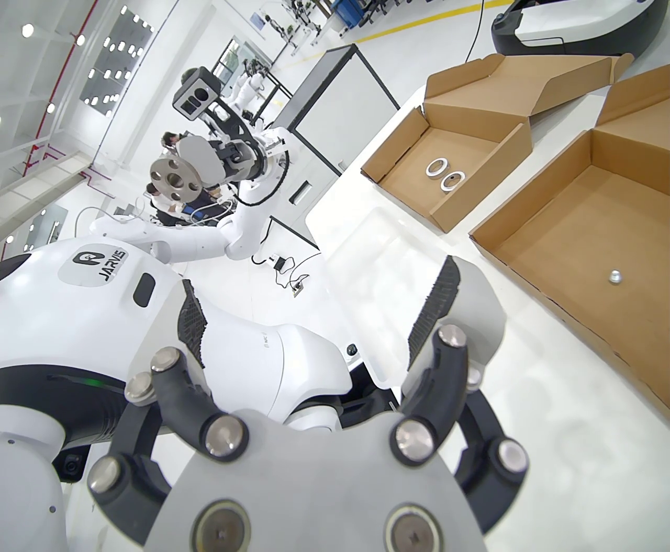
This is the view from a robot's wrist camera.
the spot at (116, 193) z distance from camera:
548cm
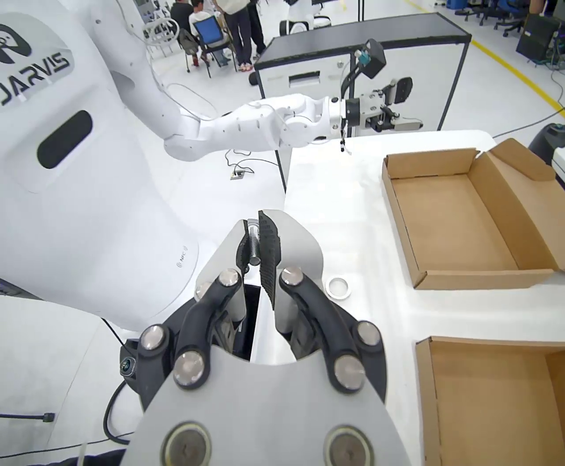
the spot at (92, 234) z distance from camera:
23cm
